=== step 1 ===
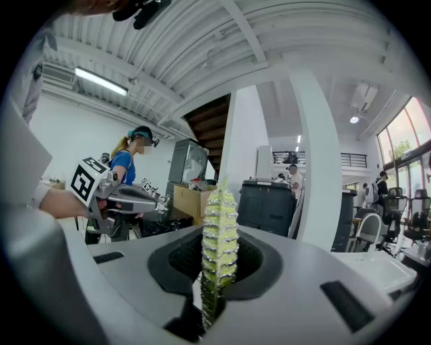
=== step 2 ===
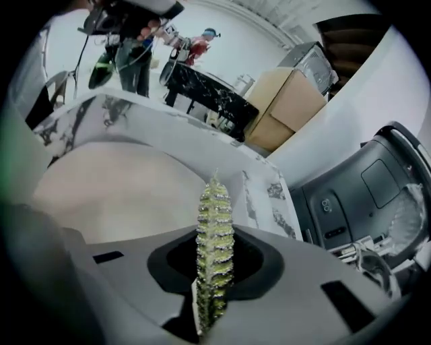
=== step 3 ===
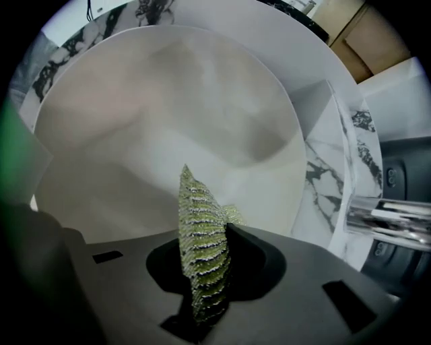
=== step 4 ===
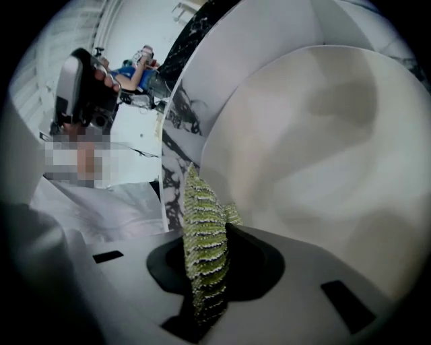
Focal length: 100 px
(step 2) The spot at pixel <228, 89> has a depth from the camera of 0.4 meters.
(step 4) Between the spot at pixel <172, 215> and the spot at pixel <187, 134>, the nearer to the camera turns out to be the spot at pixel <172, 215>.
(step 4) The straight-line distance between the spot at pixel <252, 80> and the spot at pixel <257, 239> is 0.2 meters.
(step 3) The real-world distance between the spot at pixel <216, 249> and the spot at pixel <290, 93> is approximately 0.3 meters.
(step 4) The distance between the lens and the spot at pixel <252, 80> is 0.1 meters.
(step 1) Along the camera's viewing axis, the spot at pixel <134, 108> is 2.1 meters out.
